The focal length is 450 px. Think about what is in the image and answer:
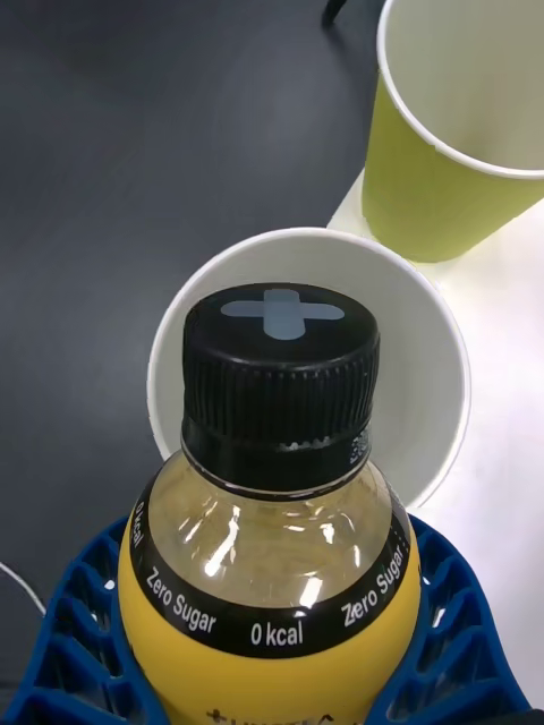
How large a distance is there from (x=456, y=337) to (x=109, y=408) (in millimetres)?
1141

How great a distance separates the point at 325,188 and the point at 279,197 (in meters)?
0.14

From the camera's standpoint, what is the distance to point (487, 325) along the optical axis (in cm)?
52.0

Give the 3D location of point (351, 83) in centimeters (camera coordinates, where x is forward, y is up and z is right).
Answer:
(137.8, 87.9, 25.5)

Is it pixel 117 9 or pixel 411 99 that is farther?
pixel 117 9

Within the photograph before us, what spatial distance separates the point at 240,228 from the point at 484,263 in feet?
2.99

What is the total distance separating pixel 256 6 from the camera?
1443mm

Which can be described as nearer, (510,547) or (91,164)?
(510,547)

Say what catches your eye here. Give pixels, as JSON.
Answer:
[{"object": "bottle", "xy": [273, 500]}]

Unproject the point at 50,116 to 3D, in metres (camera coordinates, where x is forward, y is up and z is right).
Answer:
(1.429, 0.806, -0.712)

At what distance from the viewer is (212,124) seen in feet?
4.55

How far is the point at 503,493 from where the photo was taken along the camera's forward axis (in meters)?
0.49

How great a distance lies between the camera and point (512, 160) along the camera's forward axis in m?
0.46

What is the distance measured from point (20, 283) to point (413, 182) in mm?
1307

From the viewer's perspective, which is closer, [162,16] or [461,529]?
[461,529]

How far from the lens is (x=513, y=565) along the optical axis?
18.91 inches

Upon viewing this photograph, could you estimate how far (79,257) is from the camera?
134.2 cm

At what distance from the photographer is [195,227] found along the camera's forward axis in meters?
1.34
